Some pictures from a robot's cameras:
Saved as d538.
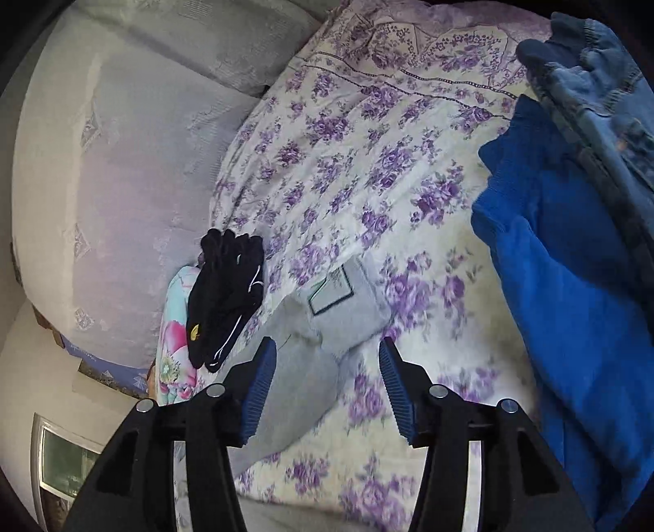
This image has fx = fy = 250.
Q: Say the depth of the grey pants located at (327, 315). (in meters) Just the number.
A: 0.227
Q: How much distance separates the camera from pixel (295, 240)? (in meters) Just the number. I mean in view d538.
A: 0.382
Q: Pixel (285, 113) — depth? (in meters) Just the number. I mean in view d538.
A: 0.417
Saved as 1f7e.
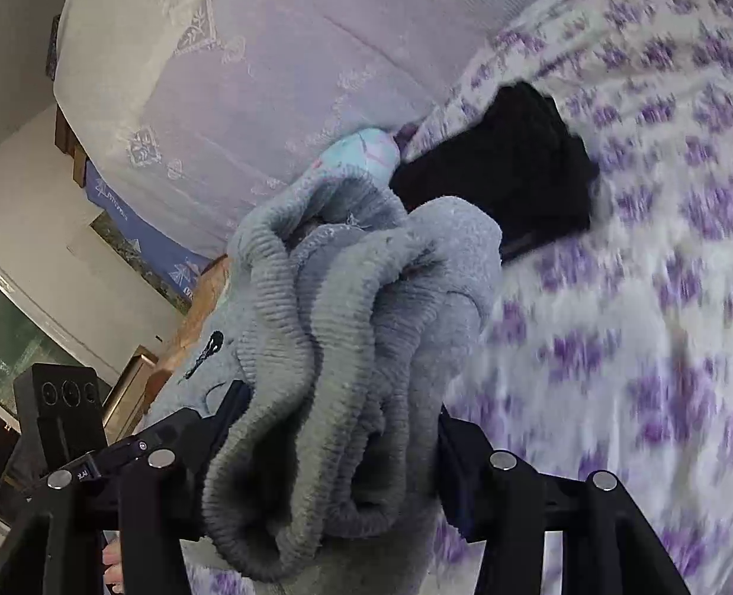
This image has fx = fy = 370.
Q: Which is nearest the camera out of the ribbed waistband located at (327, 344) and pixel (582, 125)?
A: ribbed waistband located at (327, 344)
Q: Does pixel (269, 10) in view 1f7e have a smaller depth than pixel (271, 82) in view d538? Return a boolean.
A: False
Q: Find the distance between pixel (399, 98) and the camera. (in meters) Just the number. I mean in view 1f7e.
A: 0.649
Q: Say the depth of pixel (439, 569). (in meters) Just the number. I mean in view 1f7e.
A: 0.198
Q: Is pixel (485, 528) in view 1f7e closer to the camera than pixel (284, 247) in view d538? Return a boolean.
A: True
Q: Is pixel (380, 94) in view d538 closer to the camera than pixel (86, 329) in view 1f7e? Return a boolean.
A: True
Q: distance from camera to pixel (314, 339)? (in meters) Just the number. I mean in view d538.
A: 0.233
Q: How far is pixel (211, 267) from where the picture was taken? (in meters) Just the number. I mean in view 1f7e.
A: 1.133
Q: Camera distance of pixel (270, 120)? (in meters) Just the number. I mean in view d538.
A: 0.443
